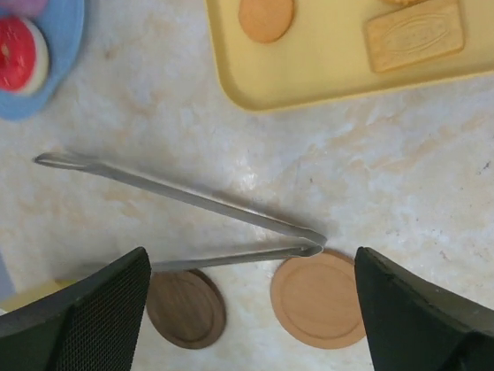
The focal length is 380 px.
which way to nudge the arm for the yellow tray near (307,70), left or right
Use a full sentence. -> From the hand's current position, the yellow tray near (307,70) is to the right.
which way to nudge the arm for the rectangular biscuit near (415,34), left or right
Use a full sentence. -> From the hand's current position, the rectangular biscuit near (415,34) is to the right.
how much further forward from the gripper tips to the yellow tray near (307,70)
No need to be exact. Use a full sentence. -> The axial distance from the jaws to the yellow tray near (307,70) is 18 cm.
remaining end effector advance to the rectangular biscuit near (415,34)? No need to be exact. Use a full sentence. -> Measured along the approach axis, the fingertips are short of the rectangular biscuit near (415,34) by 16 cm.
